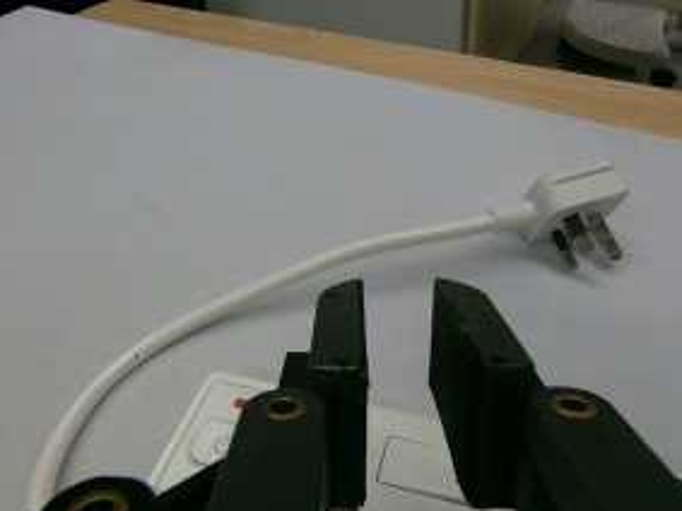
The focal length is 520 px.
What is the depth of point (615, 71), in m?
1.588
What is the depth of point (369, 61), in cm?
40.8
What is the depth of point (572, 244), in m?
0.223
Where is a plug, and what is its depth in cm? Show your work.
Position in the image: (577, 196)
Endpoints: (552, 175), (575, 269)
Size in the image = √((575 − 552)² + (269 − 175)²) = 97 px
Physical size ≈ 4.0 cm
Depth = focal length × physical size / size in the image = 520 × 4.0 / 97 = 21.4 cm
